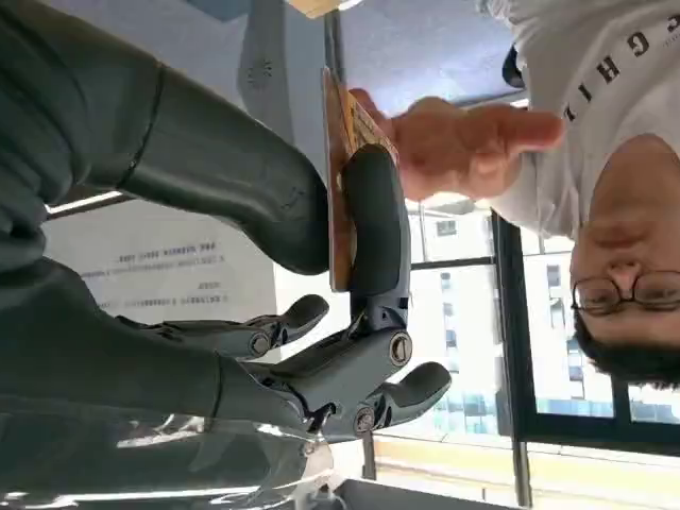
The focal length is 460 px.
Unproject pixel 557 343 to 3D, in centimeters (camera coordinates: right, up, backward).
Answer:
(169.6, -69.3, -347.7)

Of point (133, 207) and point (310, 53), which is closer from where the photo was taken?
point (310, 53)

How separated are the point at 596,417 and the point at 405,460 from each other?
5.705ft

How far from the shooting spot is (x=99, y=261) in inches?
174.45

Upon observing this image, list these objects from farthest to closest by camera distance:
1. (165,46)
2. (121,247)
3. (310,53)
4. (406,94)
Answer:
(121,247) > (406,94) > (165,46) > (310,53)

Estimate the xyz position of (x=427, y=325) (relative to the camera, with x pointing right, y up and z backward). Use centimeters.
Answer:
(78.4, -62.9, -405.1)

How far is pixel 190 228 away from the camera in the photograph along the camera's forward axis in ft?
12.44

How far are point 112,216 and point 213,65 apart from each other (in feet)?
7.88

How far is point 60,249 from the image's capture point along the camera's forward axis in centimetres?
477.3

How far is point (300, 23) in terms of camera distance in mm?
1376

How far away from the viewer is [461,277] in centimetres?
386.5

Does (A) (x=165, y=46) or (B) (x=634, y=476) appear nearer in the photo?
(A) (x=165, y=46)

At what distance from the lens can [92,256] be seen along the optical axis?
14.706 ft

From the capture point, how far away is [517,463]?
3.67 metres

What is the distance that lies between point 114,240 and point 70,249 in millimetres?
697

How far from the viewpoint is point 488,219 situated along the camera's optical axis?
3.71 metres

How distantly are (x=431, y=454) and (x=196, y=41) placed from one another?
12.143 feet
